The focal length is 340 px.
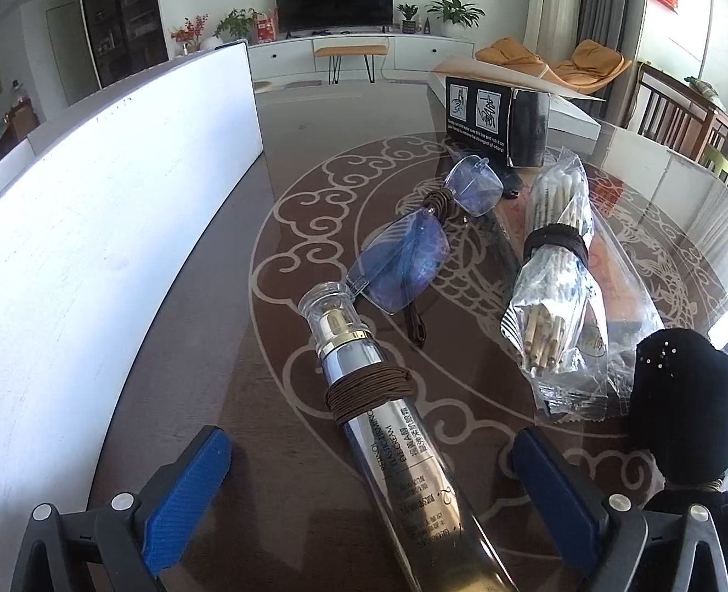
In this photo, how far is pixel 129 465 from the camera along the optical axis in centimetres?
10.0

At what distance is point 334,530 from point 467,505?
44 millimetres

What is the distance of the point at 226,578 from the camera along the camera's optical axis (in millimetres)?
76

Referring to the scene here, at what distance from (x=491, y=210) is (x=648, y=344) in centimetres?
11.1

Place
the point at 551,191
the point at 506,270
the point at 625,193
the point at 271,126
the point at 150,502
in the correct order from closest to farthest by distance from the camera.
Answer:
the point at 150,502, the point at 551,191, the point at 506,270, the point at 625,193, the point at 271,126

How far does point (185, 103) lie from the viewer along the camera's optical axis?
144mm

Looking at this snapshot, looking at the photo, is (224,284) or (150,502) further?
(224,284)

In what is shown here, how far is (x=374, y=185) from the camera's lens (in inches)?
8.53

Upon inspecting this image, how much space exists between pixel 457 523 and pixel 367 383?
0.163 feet

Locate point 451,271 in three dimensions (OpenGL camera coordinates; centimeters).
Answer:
(4.3, 1.3, -16.4)

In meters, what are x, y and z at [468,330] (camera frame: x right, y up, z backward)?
(0.045, -0.014, -0.140)

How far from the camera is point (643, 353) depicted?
10.4 cm

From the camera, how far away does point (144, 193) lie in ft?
0.424

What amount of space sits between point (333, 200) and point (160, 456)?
0.170 metres

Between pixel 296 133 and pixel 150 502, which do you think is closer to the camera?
pixel 150 502

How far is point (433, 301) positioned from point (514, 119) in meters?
0.141

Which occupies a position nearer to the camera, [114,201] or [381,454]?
[381,454]

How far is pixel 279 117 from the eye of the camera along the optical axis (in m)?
0.326

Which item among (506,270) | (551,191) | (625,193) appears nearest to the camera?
(551,191)

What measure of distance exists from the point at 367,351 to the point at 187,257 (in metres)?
0.132

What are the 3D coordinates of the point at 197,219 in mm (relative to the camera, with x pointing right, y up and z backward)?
(-99, 47, -182)

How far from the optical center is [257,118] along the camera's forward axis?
0.238m

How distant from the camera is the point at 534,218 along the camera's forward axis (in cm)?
14.0
